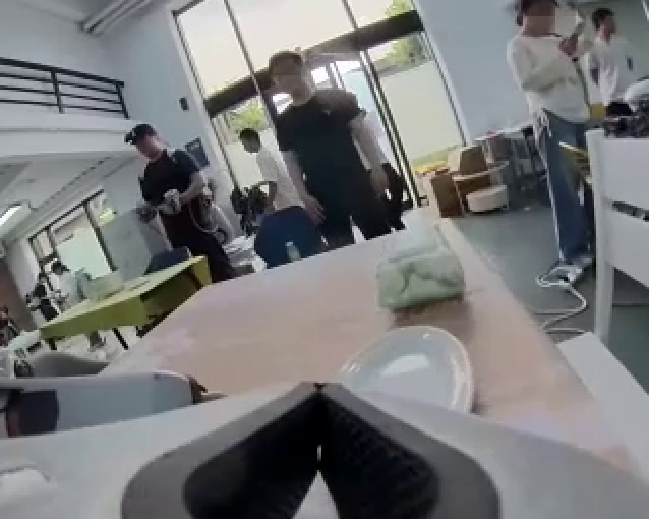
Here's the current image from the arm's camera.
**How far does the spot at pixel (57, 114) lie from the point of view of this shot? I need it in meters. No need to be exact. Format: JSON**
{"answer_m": 2.85}

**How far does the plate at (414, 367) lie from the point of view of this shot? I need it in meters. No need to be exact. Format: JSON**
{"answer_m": 0.27}

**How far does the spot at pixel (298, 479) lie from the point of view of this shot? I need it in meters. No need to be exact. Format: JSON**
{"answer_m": 0.09}

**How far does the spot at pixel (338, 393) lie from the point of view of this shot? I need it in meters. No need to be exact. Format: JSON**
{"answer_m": 0.10}

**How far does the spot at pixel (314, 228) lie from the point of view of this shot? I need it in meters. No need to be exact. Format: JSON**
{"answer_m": 1.79}

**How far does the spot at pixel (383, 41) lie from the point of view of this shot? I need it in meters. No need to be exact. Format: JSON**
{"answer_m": 3.66}

